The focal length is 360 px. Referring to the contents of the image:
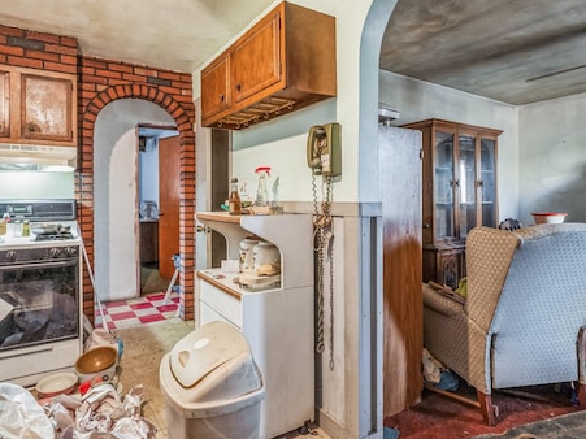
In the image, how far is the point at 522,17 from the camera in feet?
9.22

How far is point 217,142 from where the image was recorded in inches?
129

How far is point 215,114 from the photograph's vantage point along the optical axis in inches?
93.6

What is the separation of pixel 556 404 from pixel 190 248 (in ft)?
9.84

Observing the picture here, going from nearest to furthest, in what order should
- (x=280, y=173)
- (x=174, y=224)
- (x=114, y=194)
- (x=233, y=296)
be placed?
1. (x=233, y=296)
2. (x=280, y=173)
3. (x=114, y=194)
4. (x=174, y=224)

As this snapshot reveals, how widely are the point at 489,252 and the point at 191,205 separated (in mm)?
2603

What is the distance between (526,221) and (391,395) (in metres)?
4.21

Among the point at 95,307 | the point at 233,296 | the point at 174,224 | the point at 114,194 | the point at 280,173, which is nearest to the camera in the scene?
the point at 233,296

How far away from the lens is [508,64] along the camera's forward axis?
3.72 meters

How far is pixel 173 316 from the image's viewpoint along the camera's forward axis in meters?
3.61

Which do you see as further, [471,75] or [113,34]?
[471,75]

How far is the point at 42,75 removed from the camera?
2.53 meters

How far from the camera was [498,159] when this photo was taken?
4690 millimetres

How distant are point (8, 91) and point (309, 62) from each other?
89.0 inches

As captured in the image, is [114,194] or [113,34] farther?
[114,194]

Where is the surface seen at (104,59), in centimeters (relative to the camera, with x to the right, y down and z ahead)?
(-173, -147, 306)

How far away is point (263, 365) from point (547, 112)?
5216 millimetres

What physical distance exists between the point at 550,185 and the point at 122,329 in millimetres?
5435

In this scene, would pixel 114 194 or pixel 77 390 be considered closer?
pixel 77 390

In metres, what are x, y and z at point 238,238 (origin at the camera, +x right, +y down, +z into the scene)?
(-0.40, 0.13, 2.54)

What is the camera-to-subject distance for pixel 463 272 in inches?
160

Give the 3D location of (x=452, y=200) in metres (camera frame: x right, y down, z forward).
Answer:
(1.70, -0.21, 4.08)

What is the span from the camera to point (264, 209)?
81.1 inches
